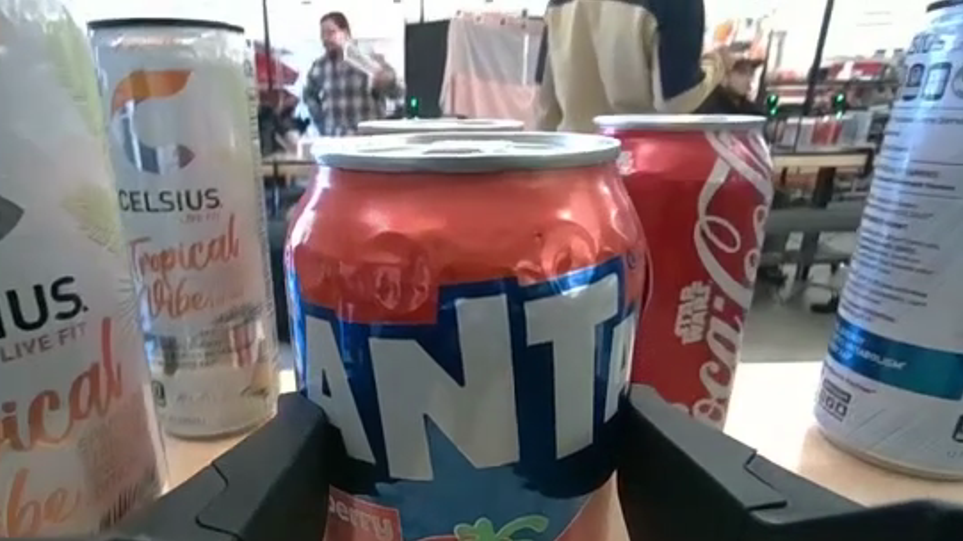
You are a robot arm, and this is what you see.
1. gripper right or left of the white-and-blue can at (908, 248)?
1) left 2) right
1)
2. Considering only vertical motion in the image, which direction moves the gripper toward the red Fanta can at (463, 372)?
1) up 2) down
1)
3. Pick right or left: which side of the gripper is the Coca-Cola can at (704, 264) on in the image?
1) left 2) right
2)
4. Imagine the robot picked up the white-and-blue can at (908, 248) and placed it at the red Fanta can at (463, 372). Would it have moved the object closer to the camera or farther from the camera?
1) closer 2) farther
1)
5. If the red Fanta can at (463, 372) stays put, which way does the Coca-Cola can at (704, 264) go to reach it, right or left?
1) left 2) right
1)
